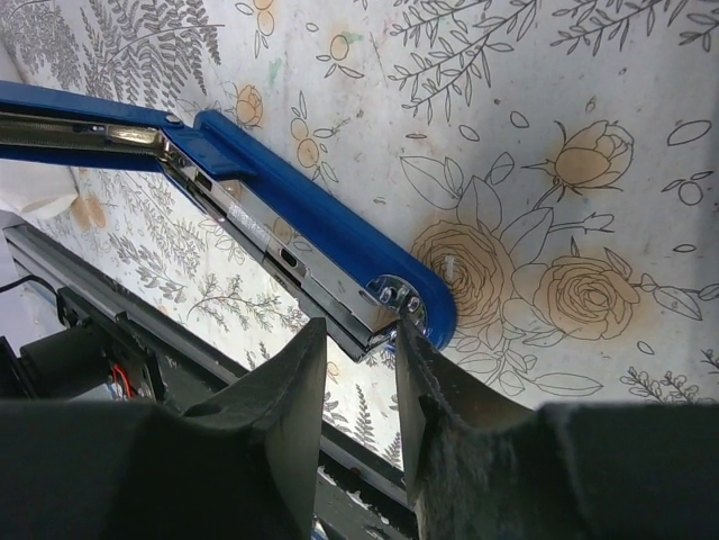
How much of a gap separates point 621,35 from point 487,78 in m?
0.034

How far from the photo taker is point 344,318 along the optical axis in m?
0.149

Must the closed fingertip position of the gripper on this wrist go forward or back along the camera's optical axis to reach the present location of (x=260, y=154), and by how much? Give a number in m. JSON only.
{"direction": "forward", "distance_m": 0.037}

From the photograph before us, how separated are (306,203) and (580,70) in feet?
0.339

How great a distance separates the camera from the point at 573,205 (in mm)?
120

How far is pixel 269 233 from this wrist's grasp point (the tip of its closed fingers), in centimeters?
5.0

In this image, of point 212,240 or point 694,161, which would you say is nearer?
point 694,161

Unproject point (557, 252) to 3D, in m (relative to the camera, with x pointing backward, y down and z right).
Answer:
(-0.127, -0.007, 0.056)

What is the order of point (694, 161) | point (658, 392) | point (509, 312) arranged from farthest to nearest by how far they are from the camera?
point (509, 312)
point (658, 392)
point (694, 161)

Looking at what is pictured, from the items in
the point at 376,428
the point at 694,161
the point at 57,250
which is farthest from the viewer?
the point at 57,250

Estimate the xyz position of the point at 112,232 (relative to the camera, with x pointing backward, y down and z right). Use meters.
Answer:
(-0.340, -0.033, -0.195)

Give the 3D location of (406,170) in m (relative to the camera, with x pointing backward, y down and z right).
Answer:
(-0.151, -0.036, 0.015)

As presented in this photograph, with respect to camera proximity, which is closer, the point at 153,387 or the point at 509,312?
the point at 509,312

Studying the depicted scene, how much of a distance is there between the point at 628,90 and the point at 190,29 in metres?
0.185

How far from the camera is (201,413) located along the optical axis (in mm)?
70

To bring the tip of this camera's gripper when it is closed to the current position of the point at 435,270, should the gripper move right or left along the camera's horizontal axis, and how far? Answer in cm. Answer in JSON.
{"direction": "right", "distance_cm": 2.6}

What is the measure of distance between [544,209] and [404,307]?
2.14 inches

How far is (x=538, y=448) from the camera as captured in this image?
0.116ft

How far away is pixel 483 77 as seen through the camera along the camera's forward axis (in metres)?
0.124

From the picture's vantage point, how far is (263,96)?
0.183 m

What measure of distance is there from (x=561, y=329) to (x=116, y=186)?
0.302 m

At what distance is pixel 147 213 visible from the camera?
290mm

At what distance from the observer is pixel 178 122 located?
19.4cm

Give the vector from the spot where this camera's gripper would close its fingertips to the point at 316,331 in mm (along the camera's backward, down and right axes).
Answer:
(21, -2, -13)

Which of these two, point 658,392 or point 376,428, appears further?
point 376,428

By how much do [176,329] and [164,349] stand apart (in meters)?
0.038

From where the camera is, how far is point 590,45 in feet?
0.346
